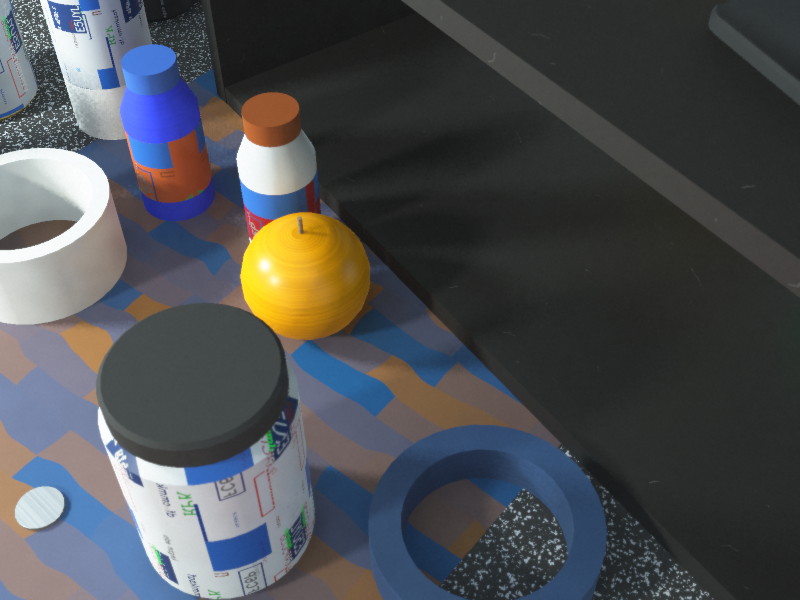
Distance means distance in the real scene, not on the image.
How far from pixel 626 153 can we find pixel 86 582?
0.30m

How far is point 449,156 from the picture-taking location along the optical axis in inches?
24.88

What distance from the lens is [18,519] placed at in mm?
471

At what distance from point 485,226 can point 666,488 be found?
0.19 meters

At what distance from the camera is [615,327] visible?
0.53 metres

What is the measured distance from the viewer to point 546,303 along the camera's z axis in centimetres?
54.6

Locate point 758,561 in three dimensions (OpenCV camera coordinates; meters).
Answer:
(0.157, 0.114, 0.441)

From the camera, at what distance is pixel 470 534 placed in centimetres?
46.6

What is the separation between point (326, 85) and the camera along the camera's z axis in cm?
68.5

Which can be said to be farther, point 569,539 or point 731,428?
point 731,428

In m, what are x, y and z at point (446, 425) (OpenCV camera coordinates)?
(0.023, 0.063, 0.508)

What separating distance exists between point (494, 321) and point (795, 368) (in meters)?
0.15

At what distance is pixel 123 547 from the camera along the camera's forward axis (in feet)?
1.52

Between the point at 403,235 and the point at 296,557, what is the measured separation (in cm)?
20.9

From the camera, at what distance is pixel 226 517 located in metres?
0.39

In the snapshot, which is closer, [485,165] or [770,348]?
[770,348]

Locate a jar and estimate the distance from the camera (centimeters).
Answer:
[208,447], 36.3 centimeters

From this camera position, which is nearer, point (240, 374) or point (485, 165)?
point (240, 374)
